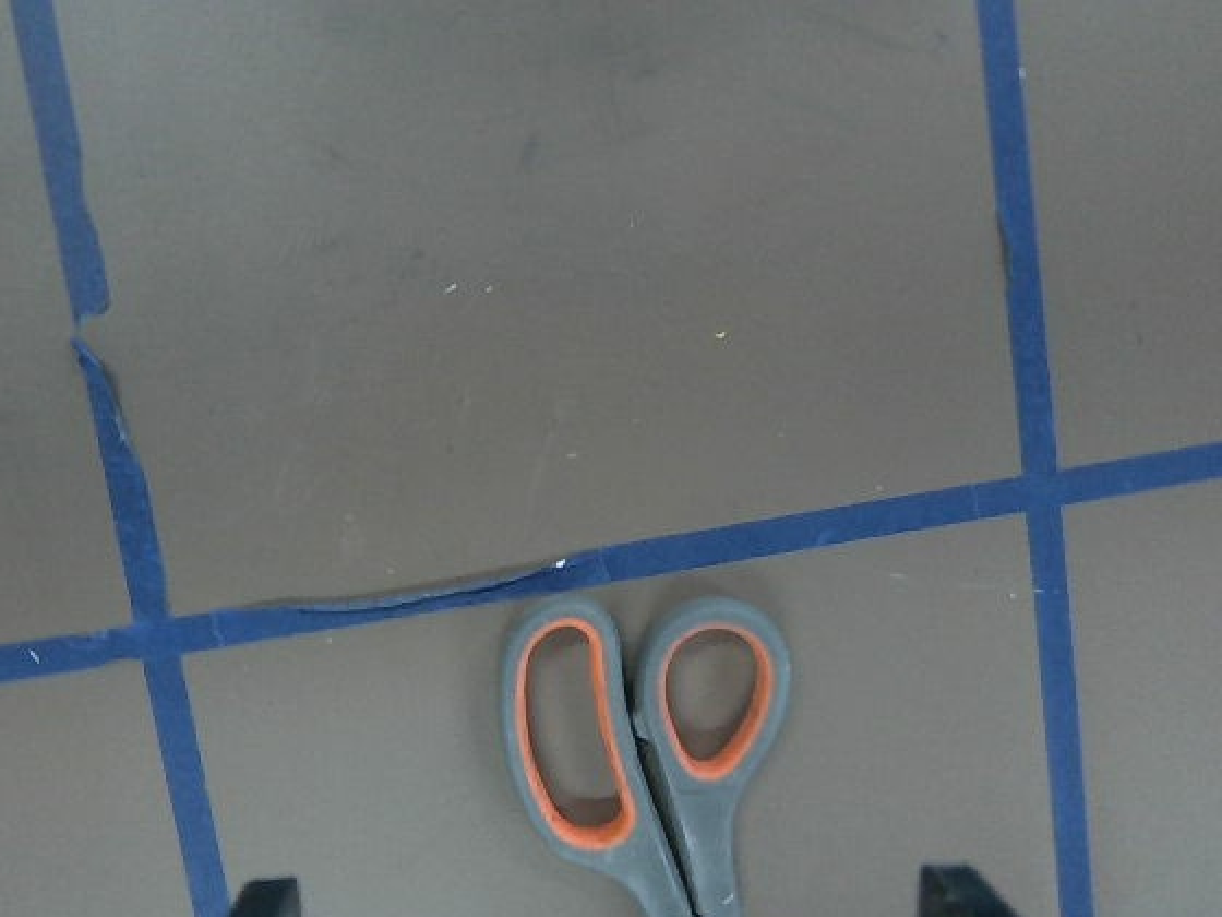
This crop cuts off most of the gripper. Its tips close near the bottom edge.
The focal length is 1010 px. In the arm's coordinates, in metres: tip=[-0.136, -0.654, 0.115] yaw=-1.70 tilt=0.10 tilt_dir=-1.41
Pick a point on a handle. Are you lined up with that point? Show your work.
Handle: at (705, 787)
Where the gripper would land: (537, 712)
Error right in the picture ≈ 0.044 m
Error up in the picture ≈ -0.021 m
Picture right, in the arm's axes = (cos(yaw), sin(yaw)) = (cos(-1.70), sin(-1.70)) = (-0.129, -0.992)
Picture up, in the arm's axes = (-sin(yaw), cos(yaw)) = (0.992, -0.129)
Move = error right × picture right + error up × picture up = 0.044 × (-0.129, -0.992) + (-0.021) × (0.992, -0.129) = (-0.027, -0.041) m
Target = tip + move = (-0.136, -0.654) + (-0.027, -0.041) = (-0.163, -0.695) m
Length of the move = √((-0.027)² + (-0.041)²) = 0.049 m
Lined up (within 0.02 m)? 0.049 ≥ 0.02, so no
